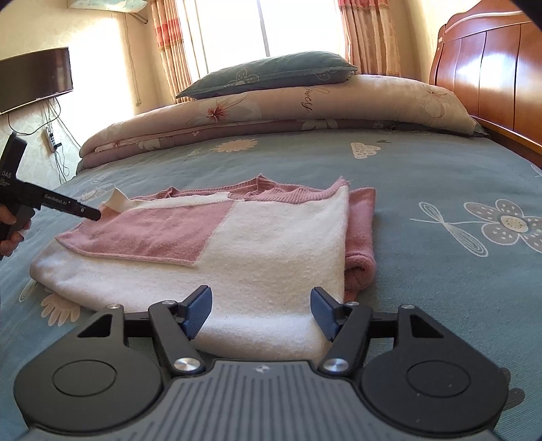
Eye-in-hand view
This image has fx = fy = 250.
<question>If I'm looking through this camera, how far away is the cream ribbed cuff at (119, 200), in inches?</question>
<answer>16.3 in, roughly.</answer>
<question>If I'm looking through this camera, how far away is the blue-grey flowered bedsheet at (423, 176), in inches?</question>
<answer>14.1 in, roughly.</answer>
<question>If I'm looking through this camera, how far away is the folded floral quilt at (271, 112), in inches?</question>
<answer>30.7 in, roughly.</answer>
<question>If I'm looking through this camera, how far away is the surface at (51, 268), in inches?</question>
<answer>11.0 in, roughly.</answer>
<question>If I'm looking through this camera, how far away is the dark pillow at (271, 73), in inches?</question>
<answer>30.8 in, roughly.</answer>
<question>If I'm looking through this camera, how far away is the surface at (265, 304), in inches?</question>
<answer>7.1 in, roughly.</answer>
